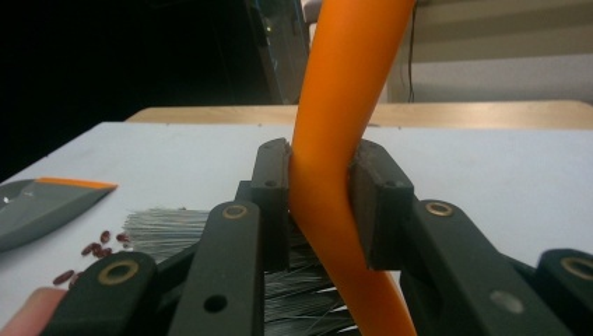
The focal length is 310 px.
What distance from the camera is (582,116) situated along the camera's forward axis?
33.9 centimetres

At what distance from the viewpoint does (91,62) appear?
1187 mm

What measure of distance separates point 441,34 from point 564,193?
125.3cm

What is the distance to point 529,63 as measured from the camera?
1.198 meters

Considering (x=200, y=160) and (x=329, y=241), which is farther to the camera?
(x=200, y=160)

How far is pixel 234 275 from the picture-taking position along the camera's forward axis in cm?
5.3

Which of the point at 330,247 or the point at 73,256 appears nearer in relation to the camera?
the point at 330,247

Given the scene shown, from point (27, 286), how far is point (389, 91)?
59.67 inches

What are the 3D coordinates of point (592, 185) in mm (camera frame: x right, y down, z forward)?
(236, 14, 241)

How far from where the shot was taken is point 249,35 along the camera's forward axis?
1.434 m

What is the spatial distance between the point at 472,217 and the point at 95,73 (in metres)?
1.409

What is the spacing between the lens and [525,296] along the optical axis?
4.7 centimetres

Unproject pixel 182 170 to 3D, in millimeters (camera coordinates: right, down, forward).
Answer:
(-151, 3, 405)

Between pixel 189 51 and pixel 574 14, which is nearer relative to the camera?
pixel 574 14

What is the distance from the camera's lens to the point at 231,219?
6.8 centimetres

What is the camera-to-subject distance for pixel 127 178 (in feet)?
1.378

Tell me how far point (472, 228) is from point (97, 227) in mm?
389

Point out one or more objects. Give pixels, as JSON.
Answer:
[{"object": "grey bristles", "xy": [167, 227]}]
